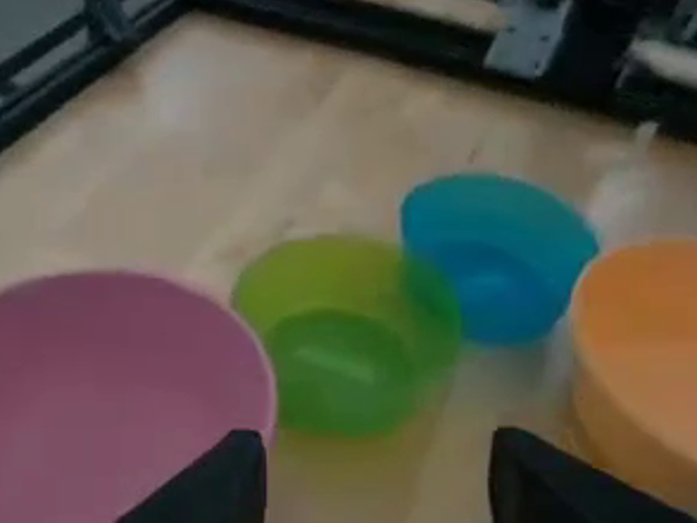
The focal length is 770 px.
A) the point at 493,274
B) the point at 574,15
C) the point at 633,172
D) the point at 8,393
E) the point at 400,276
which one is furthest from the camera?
the point at 574,15

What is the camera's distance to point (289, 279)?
0.44 m

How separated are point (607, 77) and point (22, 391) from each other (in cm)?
55.5

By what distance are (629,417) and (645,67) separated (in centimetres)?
44.3

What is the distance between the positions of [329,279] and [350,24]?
365 mm

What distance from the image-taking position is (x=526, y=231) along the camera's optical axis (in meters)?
0.51

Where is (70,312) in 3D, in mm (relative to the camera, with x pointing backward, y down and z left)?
(-354, 24, 131)

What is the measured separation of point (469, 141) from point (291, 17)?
225 millimetres

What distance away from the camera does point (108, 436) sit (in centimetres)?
35.5

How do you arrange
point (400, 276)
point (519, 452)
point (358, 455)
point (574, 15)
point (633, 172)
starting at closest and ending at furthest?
point (519, 452), point (358, 455), point (400, 276), point (633, 172), point (574, 15)

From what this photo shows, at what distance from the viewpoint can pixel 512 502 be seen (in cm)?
9.5

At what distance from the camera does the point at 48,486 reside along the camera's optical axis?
0.34m

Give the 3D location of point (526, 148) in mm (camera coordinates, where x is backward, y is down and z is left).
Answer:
(-639, -90, -143)

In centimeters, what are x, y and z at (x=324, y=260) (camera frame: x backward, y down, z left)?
(-44.8, 0.0, 1.4)

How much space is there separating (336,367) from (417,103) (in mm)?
321

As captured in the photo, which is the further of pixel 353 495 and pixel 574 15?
pixel 574 15

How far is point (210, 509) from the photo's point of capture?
0.08 m

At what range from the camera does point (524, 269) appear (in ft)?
1.66

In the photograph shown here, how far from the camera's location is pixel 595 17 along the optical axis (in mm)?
668

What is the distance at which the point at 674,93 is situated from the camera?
70.4cm

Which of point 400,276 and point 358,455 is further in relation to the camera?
point 400,276

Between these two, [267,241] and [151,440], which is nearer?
[151,440]

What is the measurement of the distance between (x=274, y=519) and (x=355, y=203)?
26.1cm
